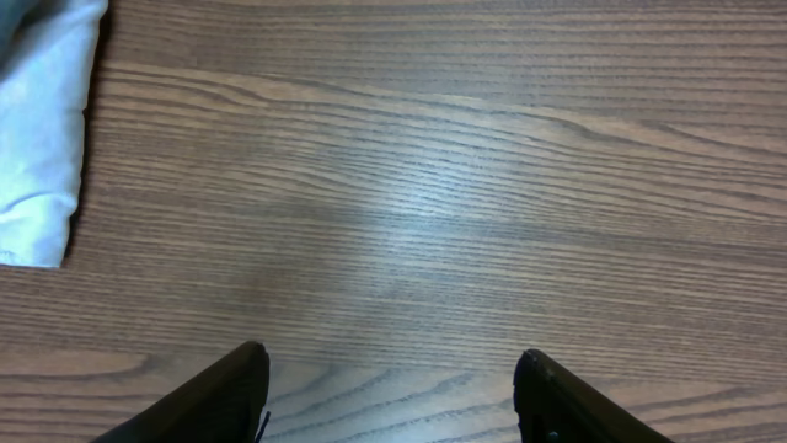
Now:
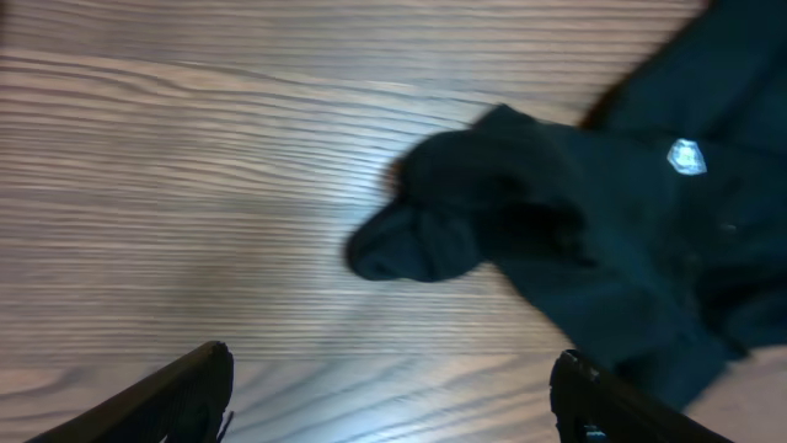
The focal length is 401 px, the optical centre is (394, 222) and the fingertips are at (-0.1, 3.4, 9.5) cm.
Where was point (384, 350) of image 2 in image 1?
[441, 362]
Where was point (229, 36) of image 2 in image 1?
[307, 49]
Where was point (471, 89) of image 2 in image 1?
[540, 104]
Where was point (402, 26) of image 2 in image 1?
[474, 40]
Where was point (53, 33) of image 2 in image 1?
[154, 48]
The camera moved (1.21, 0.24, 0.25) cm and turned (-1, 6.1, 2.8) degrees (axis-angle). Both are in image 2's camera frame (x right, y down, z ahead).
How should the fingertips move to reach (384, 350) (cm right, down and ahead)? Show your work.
Match in image 1: (441, 362)
Lens distortion: small
With the camera's turn undone = (441, 362) rotated by (1, -6.1, -2.8) degrees = (404, 352)
Disparity in x = 404 − 384 = 20 px
Pixels from centre = 404 − 394 = 10 px
Depth = (focal length × move right − pixels from centre × move ahead) ÷ disparity = (401 × 1.21 − 10 × 0.25) ÷ 20 = (485.21 − 2.5) ÷ 20 = 482.71 ÷ 20 = 24.1 cm
Right of the camera = (x − centre x) × depth ÷ focal length = (384 − 394) × 24.1 ÷ 401 = -0.6 cm
Down from the camera = (y − centre y) × depth ÷ focal length = (350 − 222) × 24.1 ÷ 401 = 7.7 cm
Offset = (right, down, depth) − fingertips = (-0.6, 7.7, 24.1) − (-0.1, 3.4, 9.5) = (-0.5, 4.3, 14.6) cm
Would the fingertips close on that exact spot? no
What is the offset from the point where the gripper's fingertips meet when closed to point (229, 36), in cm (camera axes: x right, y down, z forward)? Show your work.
Match in image 1: (307, 49)
Lens distortion: small, but there's too little parallax to triangulate reliably
Depth ≈ 21.9 cm
Right of the camera ≈ -9.1 cm
Down from the camera ≈ -10.3 cm
Offset = (right, down, depth) − fingertips = (-9.1, -10.3, 21.9) − (-0.1, 3.4, 9.5) = (-9.0, -13.7, 12.4) cm
Would the fingertips close on that exact spot? no
